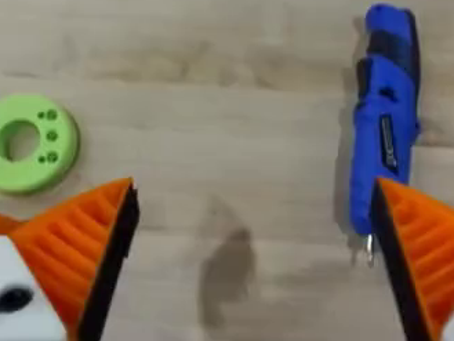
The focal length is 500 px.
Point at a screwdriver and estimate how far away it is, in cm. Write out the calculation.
Position in the image: (387, 69)
Endpoints: (355, 132), (417, 136)
Span in pixels = √((417 − 355)² + (136 − 132)²) = 62 px
Real span ≈ 5.2 cm
Distance from the camera = focal length × real span ÷ span in pixels = 500 × 5.2 ÷ 62 = 41.9 cm
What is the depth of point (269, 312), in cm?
40.7
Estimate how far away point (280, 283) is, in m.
0.412
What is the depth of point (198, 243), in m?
0.422
